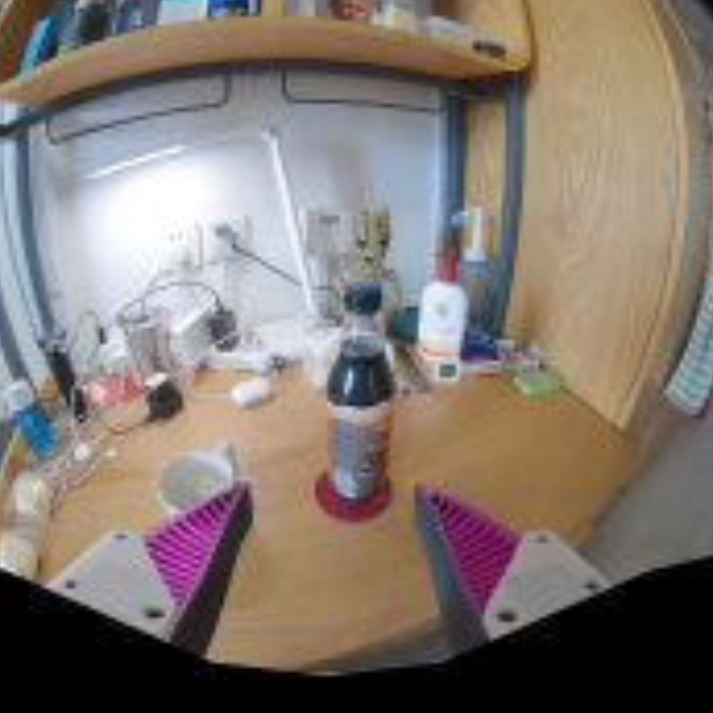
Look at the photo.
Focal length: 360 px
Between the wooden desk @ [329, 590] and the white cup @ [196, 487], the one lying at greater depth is the white cup.
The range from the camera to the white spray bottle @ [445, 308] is 57.6 cm.
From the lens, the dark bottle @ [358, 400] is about 30.5 cm away.
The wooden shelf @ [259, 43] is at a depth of 31.5 cm.
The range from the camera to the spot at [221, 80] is 45.8 cm.
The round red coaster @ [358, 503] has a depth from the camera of 38.0 cm.
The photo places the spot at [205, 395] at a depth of 54.3 cm.
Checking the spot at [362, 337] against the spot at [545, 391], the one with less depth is the spot at [362, 337].
